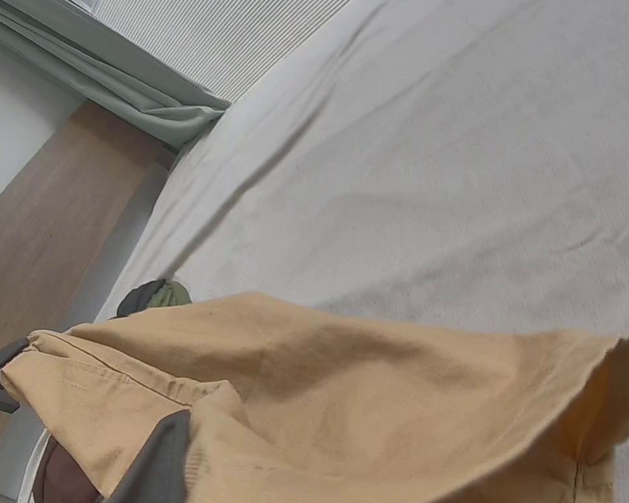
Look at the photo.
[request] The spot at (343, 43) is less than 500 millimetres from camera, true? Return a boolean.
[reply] False
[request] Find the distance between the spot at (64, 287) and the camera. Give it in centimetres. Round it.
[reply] I'd say 83 centimetres.
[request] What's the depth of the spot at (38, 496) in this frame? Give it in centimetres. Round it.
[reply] Its depth is about 38 centimetres.
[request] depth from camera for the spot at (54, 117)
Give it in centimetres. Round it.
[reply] About 100 centimetres from the camera.
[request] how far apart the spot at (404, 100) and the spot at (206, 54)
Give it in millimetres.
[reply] Looks like 982 millimetres.
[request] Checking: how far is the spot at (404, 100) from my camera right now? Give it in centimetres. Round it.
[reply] Around 43 centimetres.
